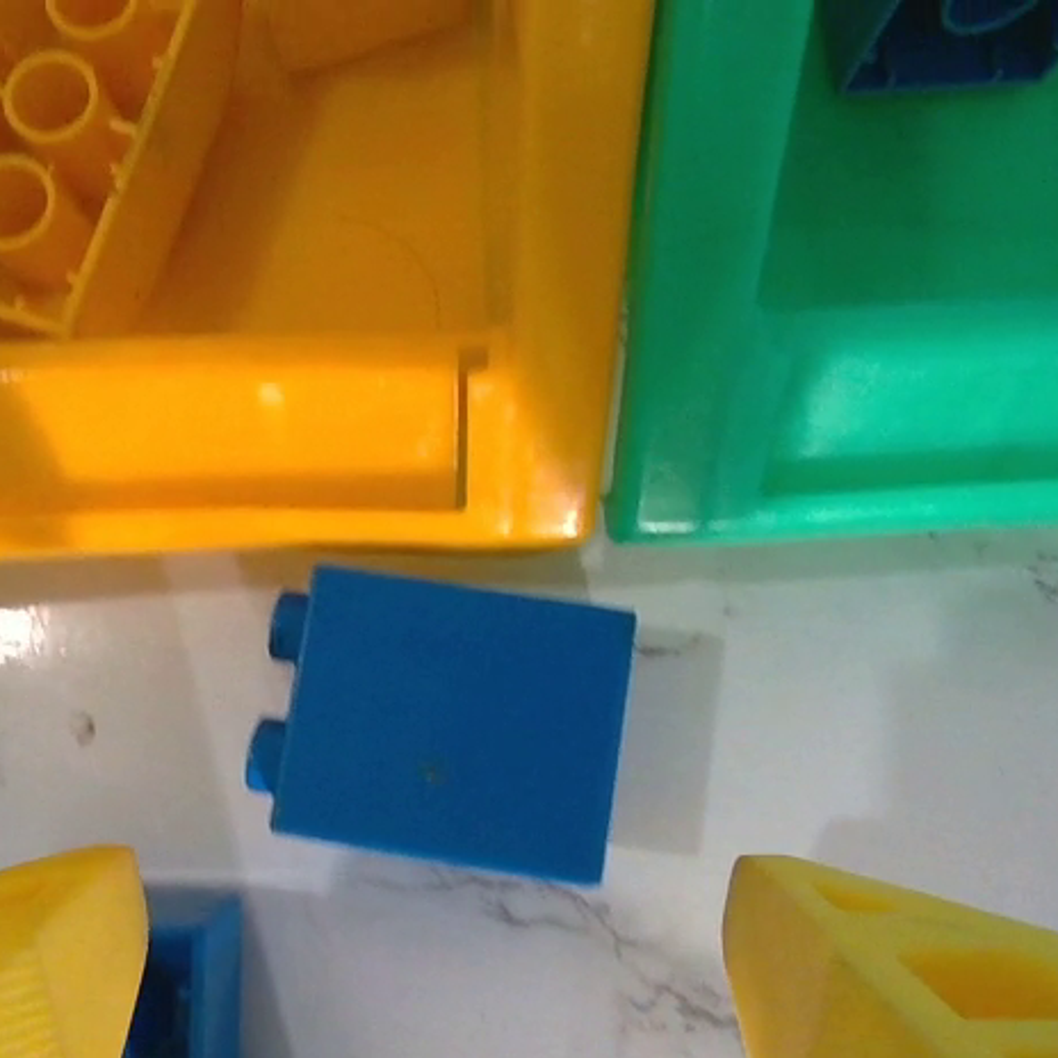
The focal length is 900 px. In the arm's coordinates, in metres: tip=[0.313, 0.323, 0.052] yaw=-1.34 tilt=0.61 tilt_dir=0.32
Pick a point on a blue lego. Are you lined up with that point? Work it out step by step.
Blue lego: at (454, 728)
Spot straight below the gripper: (440, 887)
Error right in the picture ≈ 0.001 m
Error up in the picture ≈ 0.018 m
Picture right, in the arm's axes = (cos(yaw), sin(yaw)) = (cos(-1.34), sin(-1.34)) = (0.229, -0.973)
Picture up, in the arm's axes = (-sin(yaw), cos(yaw)) = (0.973, 0.229)
Move = error right × picture right + error up × picture up = 0.001 × (0.229, -0.973) + 0.018 × (0.973, 0.229) = (0.018, 0.003) m
Goal = tip + move = (0.313, 0.323) + (0.018, 0.003) = (0.331, 0.326) m
Length of the move = √(0.018² + 0.003²) = 0.018 m
Lined up (within 0.02 m)? 0.018 < 0.02, so yes
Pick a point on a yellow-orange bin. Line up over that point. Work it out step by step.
Yellow-orange bin: at (413, 215)
Spot straight below the gripper: (440, 887)
Error right in the picture ≈ -0.005 m
Error up in the picture ≈ 0.097 m
Picture right, in the arm's axes = (cos(yaw), sin(yaw)) = (cos(-1.34), sin(-1.34)) = (0.229, -0.973)
Picture up, in the arm's axes = (-sin(yaw), cos(yaw)) = (0.973, 0.229)
Move = error right × picture right + error up × picture up = -0.005 × (0.229, -0.973) + 0.097 × (0.973, 0.229) = (0.093, 0.027) m
Goal = tip + move = (0.313, 0.323) + (0.093, 0.027) = (0.406, 0.350) m
Length of the move = √(0.093² + 0.027²) = 0.097 m
Already lined up (within 0.02 m)? 0.097 ≥ 0.02, so no
